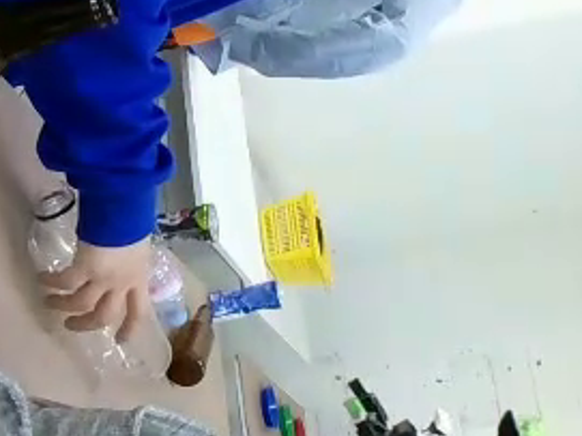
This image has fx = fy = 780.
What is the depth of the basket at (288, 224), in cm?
255.4
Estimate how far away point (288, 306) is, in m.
2.643
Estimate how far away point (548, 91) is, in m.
2.668
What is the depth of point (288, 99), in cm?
271.9
